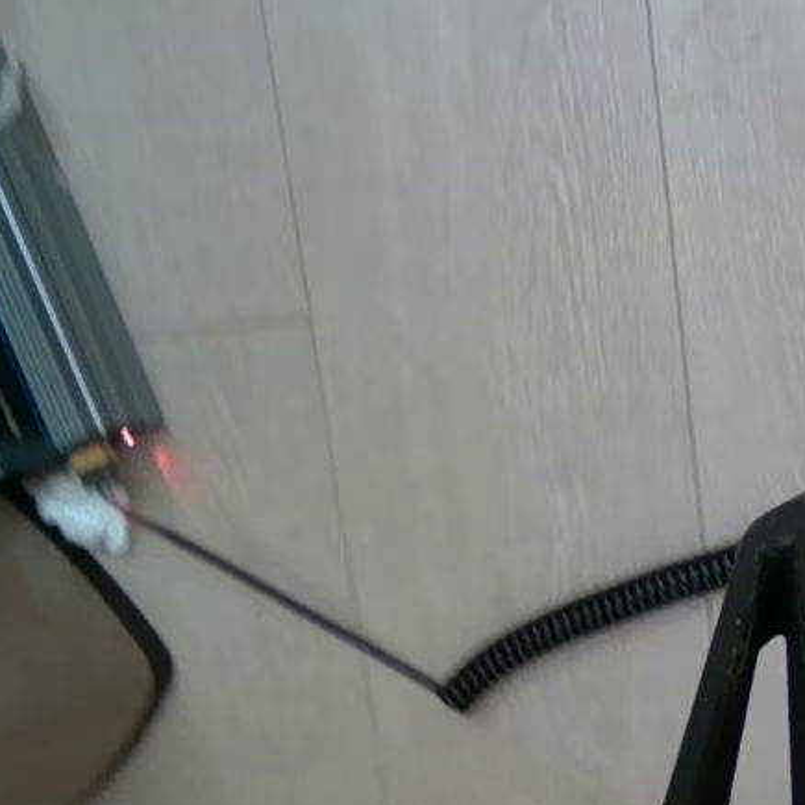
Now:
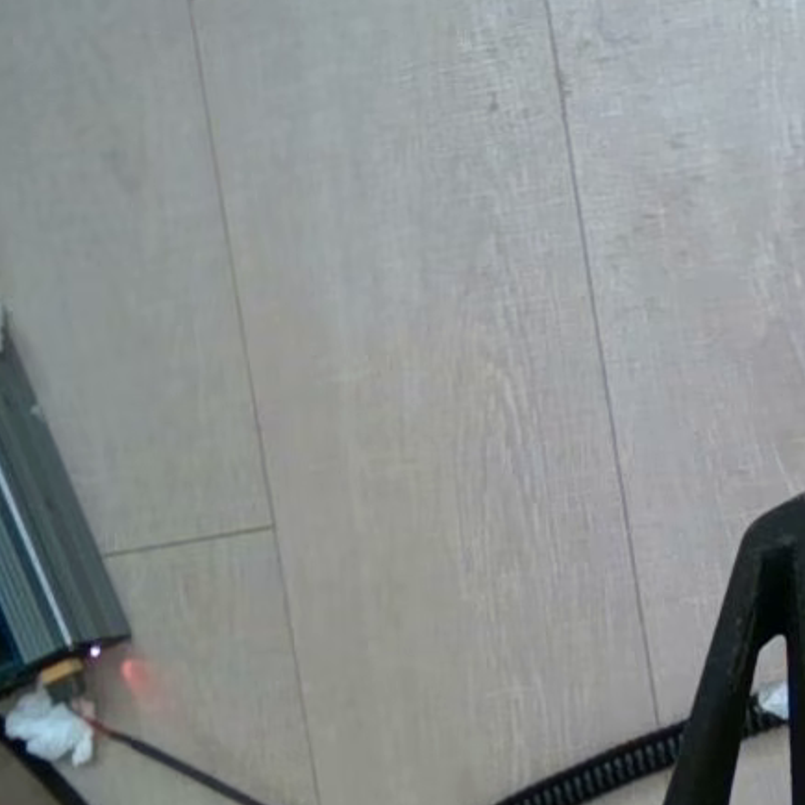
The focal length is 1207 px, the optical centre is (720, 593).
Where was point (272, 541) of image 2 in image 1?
[309, 332]
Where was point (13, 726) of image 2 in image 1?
[47, 510]
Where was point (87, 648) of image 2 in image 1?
[120, 434]
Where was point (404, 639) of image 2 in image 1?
[444, 443]
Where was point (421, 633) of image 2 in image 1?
[461, 438]
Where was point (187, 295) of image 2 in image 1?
[217, 56]
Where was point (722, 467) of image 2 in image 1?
[786, 279]
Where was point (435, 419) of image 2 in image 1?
[482, 209]
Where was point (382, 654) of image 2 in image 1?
[421, 457]
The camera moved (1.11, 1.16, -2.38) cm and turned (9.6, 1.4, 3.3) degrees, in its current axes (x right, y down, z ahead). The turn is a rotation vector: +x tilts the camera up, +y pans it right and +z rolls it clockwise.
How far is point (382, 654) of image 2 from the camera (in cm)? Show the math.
Same point in image 1: (421, 457)
Lens distortion: small
With the camera's turn undone = (421, 457) rotated by (-9.6, -1.4, -3.3) degrees = (389, 678)
Shift in y = 678 - 654 = 24 px
Pixels from centre = 678 - 593 = 85 px
Depth = (focal length × move down - pixels from centre × move ahead) / shift = (1207 × 1.16 - 85 × (-2.38)) / 24 = (1400.12 - (-202.3)) / 24 = 1602.42 / 24 = 66.8 cm
